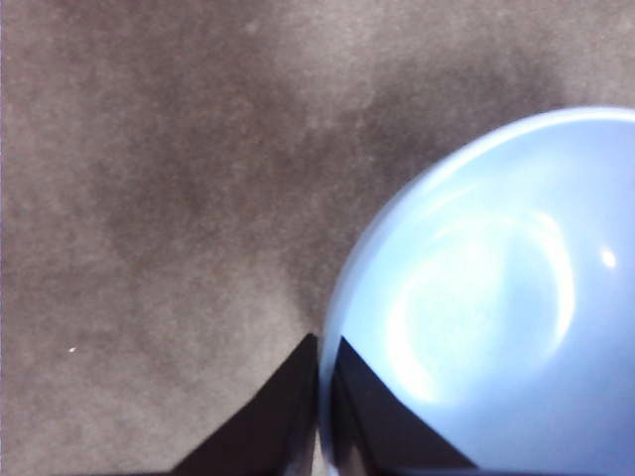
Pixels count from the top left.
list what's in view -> light blue bowl or cup, dark gripper fingers, brown surface
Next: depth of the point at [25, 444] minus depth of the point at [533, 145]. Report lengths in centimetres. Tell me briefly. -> 2.2 centimetres more distance.
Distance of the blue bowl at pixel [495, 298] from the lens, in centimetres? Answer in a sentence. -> It's roughly 15.7 centimetres from the lens.
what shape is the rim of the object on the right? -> It's rounded, a smooth curve that runs out of frame.
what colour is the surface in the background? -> mottled greyish brown
